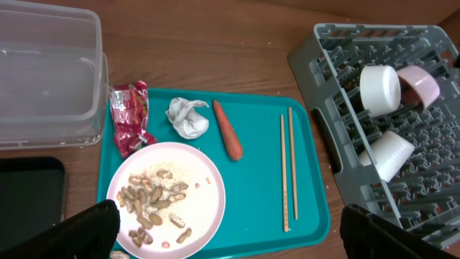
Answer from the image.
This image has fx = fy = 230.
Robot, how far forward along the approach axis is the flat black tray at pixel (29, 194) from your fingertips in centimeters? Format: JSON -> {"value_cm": 19.1}
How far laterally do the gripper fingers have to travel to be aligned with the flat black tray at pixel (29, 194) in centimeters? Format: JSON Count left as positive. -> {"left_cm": 29.4}
